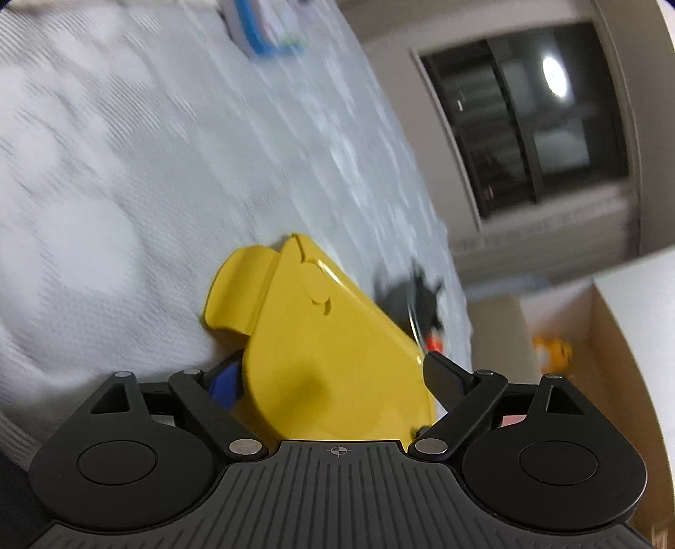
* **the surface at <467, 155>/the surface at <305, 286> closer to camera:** The surface at <305, 286>
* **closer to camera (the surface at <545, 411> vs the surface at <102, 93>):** The surface at <545, 411>
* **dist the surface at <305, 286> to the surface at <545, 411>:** 5.4 in
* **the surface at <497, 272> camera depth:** 91.2 in
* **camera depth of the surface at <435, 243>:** 41.0 in
